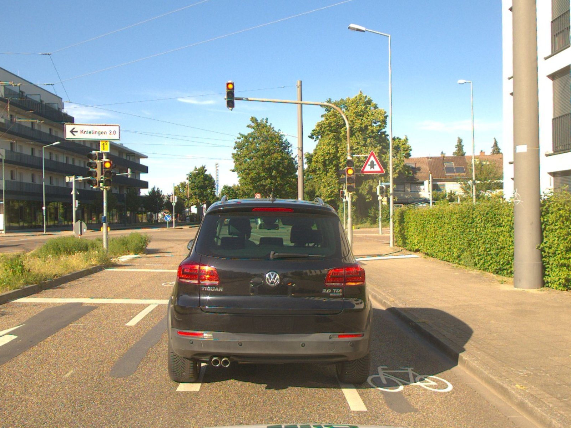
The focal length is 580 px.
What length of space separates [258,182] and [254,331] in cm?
6545

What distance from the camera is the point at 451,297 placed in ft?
32.6

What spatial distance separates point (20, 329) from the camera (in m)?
7.50

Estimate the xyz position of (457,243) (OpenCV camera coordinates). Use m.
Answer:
(4.71, 0.77, 15.77)

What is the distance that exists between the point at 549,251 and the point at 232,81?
11891mm

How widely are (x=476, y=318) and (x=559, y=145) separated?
11.6 m

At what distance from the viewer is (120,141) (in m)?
19.3

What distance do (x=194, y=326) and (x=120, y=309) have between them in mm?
4929

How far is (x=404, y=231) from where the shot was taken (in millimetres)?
21744

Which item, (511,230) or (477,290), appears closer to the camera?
(477,290)

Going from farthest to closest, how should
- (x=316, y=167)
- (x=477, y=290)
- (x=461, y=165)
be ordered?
(x=461, y=165)
(x=316, y=167)
(x=477, y=290)

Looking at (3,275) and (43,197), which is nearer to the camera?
(3,275)

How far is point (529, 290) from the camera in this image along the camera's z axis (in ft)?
34.0

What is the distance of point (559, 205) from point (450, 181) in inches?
2518

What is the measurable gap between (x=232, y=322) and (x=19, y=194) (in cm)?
6165

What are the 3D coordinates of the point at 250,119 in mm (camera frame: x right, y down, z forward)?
(-4210, -10808, 68928)

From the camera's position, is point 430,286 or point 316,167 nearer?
point 430,286

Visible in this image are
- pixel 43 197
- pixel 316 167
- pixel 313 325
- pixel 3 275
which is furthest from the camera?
pixel 43 197

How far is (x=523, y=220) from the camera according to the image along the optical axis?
35.6ft

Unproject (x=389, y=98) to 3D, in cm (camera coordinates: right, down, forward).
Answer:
(429, -452, 2376)

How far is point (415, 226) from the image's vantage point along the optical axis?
20.2 metres

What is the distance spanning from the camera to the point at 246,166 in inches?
2642

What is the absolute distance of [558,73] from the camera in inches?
689
